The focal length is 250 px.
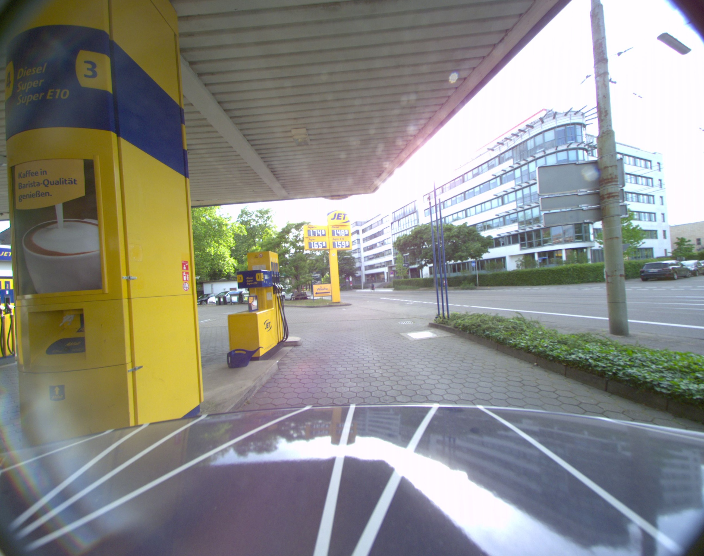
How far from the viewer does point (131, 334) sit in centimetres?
203

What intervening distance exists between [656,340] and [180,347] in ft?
32.0

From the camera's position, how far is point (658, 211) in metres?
44.6

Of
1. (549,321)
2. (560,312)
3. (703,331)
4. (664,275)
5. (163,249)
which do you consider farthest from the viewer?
(664,275)

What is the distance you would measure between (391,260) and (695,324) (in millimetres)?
60866

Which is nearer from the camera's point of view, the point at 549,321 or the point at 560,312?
the point at 549,321

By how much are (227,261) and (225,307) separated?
1440 centimetres

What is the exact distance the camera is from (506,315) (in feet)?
36.3

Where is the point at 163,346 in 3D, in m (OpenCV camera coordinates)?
(-1.79, 0.62, 2.33)

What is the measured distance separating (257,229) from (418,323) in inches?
2142

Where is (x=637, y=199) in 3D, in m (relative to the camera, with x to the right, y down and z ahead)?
(47.86, -13.69, 41.72)

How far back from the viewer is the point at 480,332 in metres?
6.02

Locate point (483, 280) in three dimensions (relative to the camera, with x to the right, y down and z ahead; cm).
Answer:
(1688, -11, 3198)

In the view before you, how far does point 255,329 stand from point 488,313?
11.2 meters

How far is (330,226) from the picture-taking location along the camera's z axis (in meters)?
20.8

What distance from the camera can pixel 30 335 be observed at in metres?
1.73

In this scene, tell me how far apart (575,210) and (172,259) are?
8.46 meters

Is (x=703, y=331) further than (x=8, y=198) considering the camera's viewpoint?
Yes

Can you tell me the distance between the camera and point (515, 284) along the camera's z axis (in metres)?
28.2

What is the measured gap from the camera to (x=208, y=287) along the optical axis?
3559cm

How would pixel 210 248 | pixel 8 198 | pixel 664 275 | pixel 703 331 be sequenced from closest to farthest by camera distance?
pixel 8 198 → pixel 703 331 → pixel 664 275 → pixel 210 248

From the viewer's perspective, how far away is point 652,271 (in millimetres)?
20958

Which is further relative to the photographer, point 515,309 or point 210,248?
point 210,248
